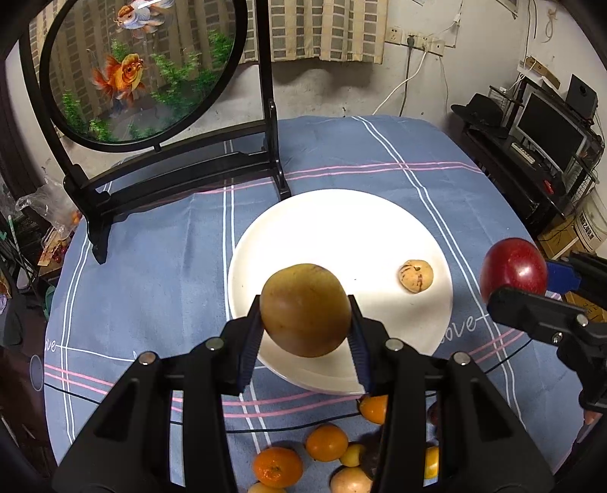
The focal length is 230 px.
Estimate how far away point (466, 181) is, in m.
0.365
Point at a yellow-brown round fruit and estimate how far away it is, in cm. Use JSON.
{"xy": [305, 310], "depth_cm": 9.1}
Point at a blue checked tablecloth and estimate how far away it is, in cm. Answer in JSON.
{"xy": [159, 273], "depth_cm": 27.3}
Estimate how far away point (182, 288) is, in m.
0.261
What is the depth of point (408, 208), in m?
0.329
